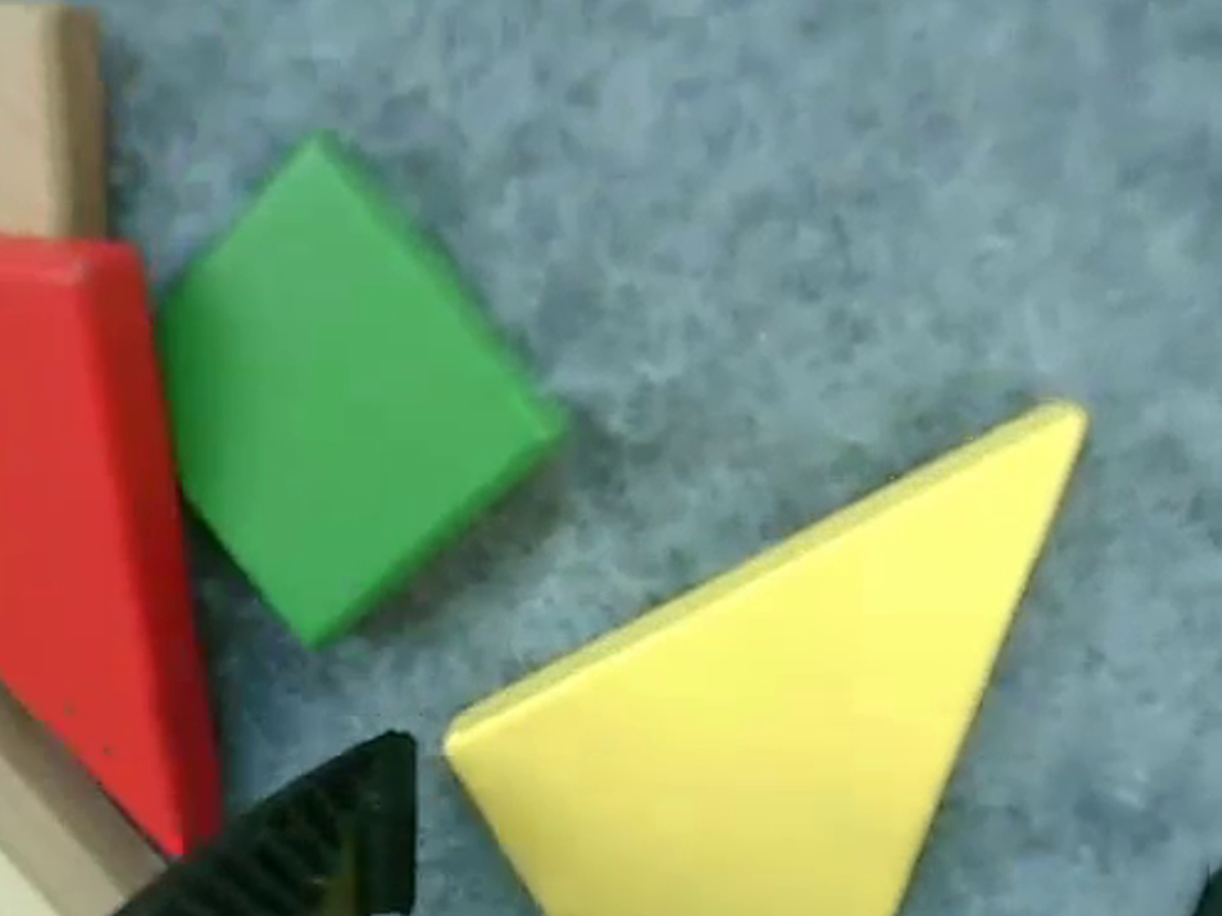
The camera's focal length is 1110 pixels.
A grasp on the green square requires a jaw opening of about 3.5cm.
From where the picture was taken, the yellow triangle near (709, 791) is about 10.9cm away.
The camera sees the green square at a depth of 10.5cm.
